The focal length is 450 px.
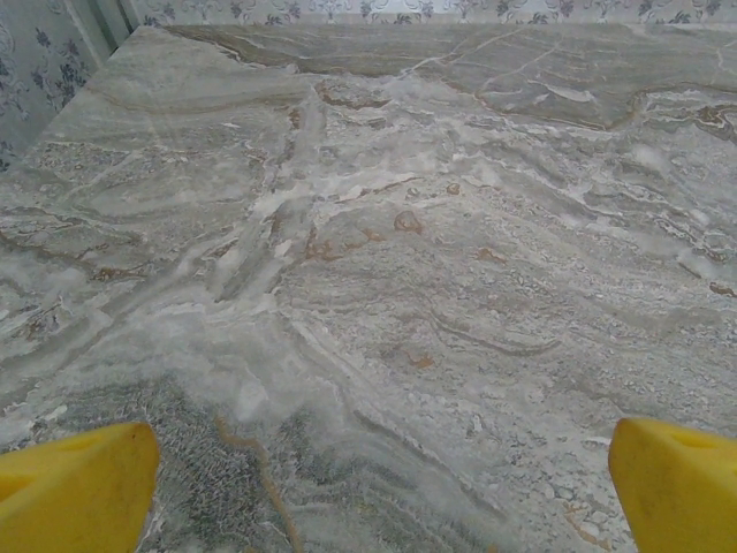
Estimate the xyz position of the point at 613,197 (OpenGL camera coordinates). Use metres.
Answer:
(0.126, 0.040, -0.228)

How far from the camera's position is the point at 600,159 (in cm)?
24.6

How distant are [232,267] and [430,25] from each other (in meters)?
0.267

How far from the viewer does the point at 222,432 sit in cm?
16.0

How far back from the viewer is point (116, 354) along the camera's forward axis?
0.181 m

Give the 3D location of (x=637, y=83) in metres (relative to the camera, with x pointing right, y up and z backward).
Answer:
(0.178, 0.127, -0.293)

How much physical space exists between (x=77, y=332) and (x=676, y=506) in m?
0.207

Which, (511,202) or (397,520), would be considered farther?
(511,202)

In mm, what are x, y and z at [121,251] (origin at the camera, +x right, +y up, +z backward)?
(-117, 12, -215)

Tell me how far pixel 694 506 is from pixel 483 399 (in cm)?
9.6

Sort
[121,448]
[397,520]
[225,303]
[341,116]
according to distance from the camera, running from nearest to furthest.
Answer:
[121,448] → [397,520] → [225,303] → [341,116]

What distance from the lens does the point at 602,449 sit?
152 mm

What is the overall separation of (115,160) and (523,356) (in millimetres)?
244

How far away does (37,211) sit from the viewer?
0.235 metres

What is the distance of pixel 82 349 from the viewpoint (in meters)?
0.183

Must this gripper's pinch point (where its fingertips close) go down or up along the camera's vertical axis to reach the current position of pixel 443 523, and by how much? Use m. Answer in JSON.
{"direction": "down", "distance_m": 0.042}

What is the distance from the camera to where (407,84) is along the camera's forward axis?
0.985ft

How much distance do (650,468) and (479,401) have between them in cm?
8.6

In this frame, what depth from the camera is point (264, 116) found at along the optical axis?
0.282 metres

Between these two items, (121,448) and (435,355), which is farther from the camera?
(435,355)

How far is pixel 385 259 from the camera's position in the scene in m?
0.207

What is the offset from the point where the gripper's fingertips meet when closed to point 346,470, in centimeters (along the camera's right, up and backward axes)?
(-0.9, -3.0, -5.8)

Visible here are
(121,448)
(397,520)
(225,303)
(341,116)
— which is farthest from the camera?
(341,116)

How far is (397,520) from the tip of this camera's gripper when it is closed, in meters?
0.064

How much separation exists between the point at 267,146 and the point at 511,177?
13.8 centimetres

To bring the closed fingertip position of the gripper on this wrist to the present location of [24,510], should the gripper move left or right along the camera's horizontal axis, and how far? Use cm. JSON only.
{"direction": "left", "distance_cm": 4.9}

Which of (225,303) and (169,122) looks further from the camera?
(169,122)
